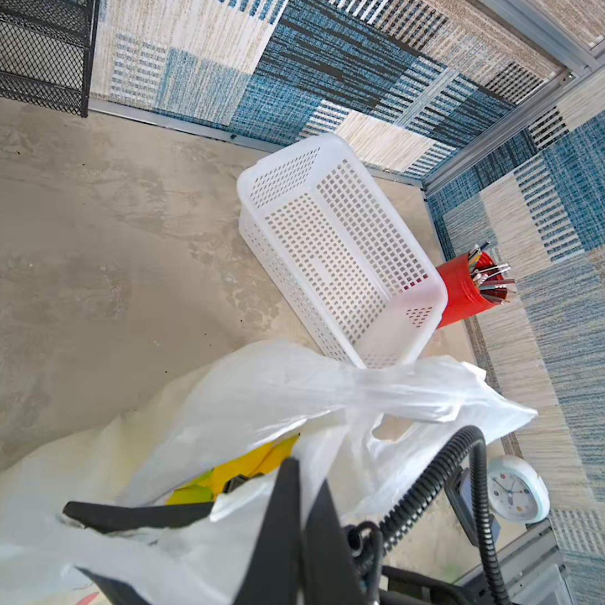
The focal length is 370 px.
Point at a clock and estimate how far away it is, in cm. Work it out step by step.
Position in the image: (513, 481)
Edges: (518, 457), (518, 522)
Span in pixels = 522 - 457 = 65 px
Real span ≈ 11.7 cm
Depth = focal length · real span / span in pixels = 370 · 11.7 / 65 = 66.6 cm
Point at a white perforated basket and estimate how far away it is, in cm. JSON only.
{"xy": [329, 237], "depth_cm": 70.6}
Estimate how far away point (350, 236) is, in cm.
72.1
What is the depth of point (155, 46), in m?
0.528
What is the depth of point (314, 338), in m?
0.593
